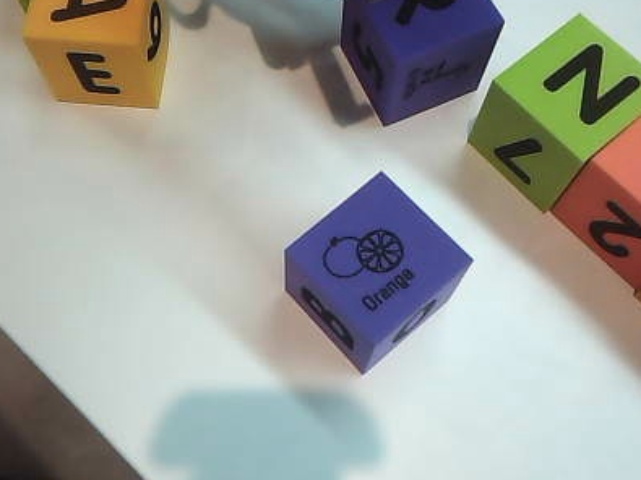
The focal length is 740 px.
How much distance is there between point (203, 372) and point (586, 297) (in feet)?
0.562

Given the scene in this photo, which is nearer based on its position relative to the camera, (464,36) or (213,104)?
(464,36)

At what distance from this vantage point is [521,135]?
31.9 centimetres

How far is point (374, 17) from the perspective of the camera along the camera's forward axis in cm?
32.1

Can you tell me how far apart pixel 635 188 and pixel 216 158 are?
18.2 cm

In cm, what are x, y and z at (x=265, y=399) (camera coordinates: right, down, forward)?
(-2.4, 6.8, 31.3)

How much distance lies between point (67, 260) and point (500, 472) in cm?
21.0

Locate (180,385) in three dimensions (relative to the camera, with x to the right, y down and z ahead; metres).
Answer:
(-0.060, 0.063, 0.314)

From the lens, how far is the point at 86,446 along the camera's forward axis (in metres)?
1.011

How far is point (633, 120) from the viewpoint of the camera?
1.001 ft

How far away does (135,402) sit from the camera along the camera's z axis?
31.1 centimetres

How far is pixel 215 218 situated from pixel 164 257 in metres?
0.030

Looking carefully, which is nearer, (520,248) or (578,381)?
(578,381)

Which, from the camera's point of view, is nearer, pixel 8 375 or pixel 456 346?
pixel 456 346

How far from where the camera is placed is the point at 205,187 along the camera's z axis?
13.68 inches

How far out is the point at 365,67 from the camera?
13.79 inches

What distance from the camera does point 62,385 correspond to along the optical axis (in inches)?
12.33
